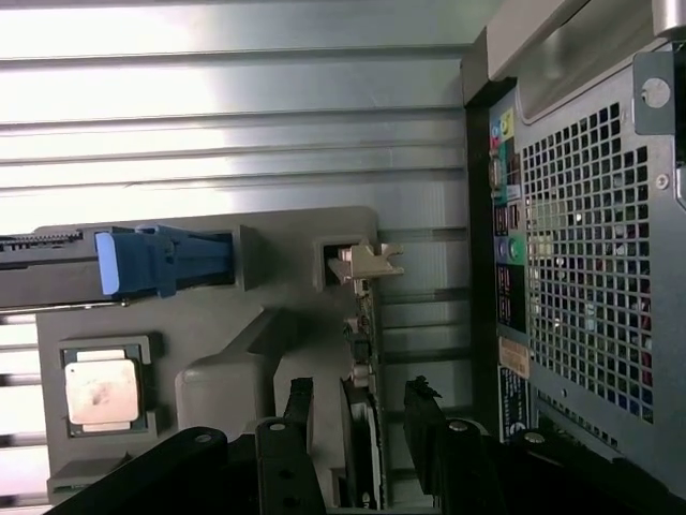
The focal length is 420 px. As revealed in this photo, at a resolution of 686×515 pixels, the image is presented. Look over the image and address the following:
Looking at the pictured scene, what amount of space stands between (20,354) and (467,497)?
0.303 meters

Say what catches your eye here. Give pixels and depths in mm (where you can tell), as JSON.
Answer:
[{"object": "case", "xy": [579, 247], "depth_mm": 175}, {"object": "silver end bracket", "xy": [367, 263], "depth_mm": 149}, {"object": "holder", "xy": [279, 311]}, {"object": "gpu", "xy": [361, 343], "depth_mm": 201}]

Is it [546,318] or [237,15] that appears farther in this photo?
[237,15]

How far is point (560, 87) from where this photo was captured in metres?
0.184

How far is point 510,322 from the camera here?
0.242 metres

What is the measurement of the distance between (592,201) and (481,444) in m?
0.115

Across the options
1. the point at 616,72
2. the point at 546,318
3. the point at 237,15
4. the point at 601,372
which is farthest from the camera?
the point at 237,15

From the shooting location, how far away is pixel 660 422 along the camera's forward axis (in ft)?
0.439

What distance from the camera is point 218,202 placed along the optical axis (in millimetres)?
272

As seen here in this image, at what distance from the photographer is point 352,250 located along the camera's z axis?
14.9cm

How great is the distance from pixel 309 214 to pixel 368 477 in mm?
154

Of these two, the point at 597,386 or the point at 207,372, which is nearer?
the point at 207,372

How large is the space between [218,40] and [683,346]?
0.934ft

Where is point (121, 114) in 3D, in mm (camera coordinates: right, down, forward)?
(-141, -95, 267)

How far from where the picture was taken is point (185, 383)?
13.0 cm

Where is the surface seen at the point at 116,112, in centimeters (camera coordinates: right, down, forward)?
(-14.4, -9.6, 26.7)

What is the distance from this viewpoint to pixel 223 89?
0.269m

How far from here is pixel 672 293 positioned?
126 millimetres
